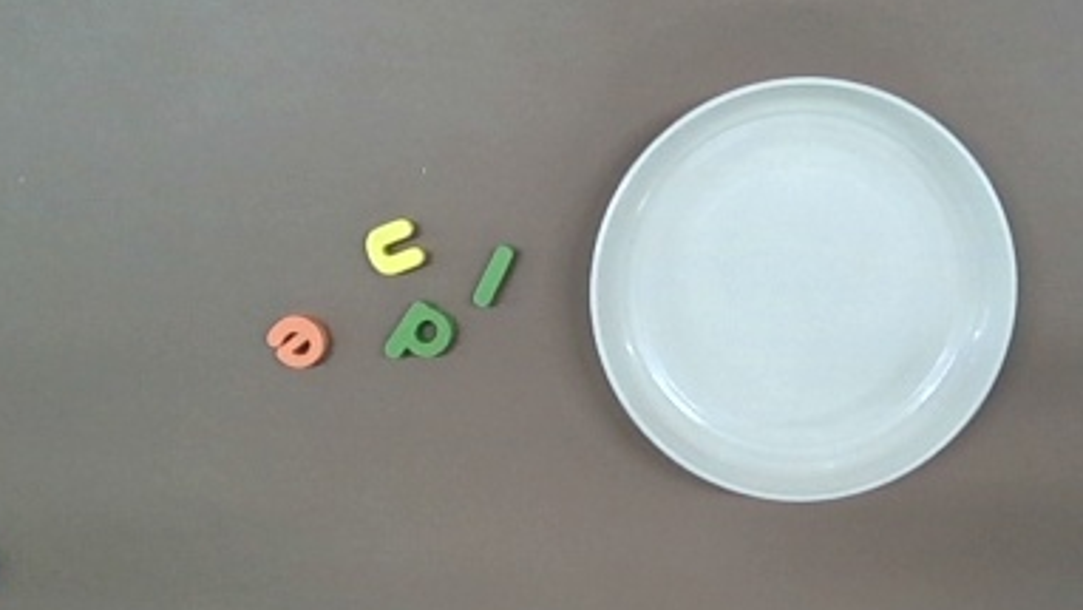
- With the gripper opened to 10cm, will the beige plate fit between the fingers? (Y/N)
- N
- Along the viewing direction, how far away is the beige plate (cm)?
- Somewhere near 53.0cm.
